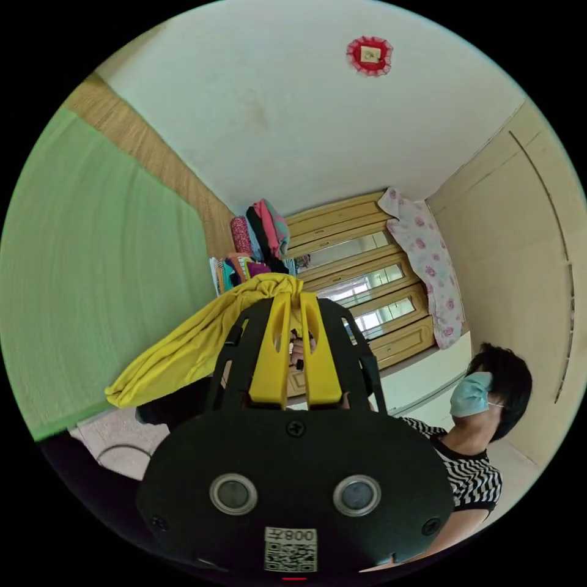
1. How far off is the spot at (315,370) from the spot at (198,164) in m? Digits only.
1.18
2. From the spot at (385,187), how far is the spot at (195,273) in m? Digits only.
2.05
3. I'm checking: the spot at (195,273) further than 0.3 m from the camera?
yes
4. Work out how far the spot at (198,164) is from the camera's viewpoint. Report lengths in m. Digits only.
0.72
